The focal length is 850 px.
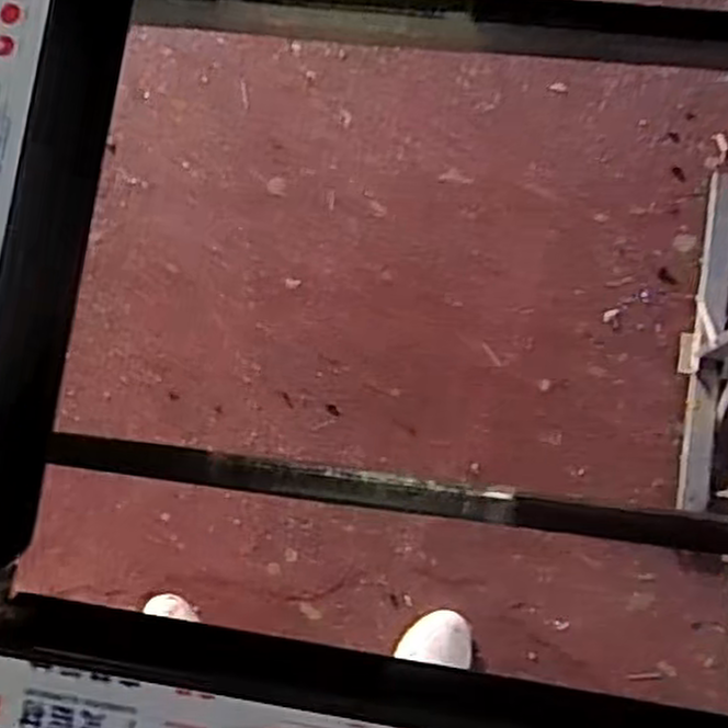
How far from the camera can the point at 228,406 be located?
1473 mm

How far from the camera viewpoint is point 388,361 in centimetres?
148.6

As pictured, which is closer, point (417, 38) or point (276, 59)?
point (417, 38)

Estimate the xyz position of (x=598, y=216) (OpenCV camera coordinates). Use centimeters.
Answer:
(41.9, -26.5, 159.0)

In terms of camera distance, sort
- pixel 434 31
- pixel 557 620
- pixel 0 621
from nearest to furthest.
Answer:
pixel 0 621
pixel 434 31
pixel 557 620

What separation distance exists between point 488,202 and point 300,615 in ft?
2.629

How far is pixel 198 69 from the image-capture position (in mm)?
1564

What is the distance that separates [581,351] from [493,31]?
95.9 centimetres

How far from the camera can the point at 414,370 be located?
4.872 feet

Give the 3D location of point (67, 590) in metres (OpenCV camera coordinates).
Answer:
(-0.512, 0.390, 1.402)

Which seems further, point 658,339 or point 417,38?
point 658,339

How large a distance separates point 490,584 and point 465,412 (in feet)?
0.963

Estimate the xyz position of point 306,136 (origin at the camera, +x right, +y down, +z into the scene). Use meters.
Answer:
(-0.110, -0.412, 1.559)

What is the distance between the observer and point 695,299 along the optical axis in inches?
60.09

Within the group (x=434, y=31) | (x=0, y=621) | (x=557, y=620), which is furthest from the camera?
(x=557, y=620)

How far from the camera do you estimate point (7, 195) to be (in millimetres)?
484

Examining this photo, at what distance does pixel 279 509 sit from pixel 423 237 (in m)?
0.541

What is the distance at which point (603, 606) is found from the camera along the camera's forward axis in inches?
55.32

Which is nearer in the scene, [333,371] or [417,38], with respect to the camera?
[417,38]

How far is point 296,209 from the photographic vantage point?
1.513m

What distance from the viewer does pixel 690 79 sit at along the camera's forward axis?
1580 mm

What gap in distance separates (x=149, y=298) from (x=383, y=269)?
1.361 feet

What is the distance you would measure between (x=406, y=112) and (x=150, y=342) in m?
0.625
